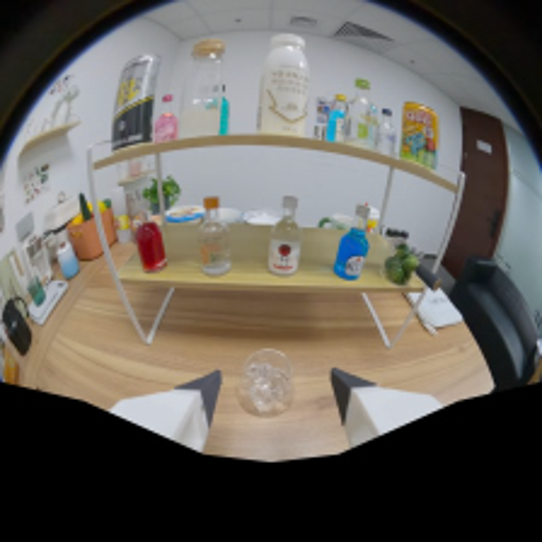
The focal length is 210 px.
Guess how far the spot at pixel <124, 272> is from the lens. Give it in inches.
Around 10.2 in.
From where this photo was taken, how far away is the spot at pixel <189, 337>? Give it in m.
Around 0.369 m.
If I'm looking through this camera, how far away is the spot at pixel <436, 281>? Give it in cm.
Around 20.6 cm.
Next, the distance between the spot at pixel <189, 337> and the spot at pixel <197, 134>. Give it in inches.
Around 13.4 in.
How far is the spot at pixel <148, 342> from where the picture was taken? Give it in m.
Around 0.338 m.
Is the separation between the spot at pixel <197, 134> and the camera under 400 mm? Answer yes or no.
Yes.
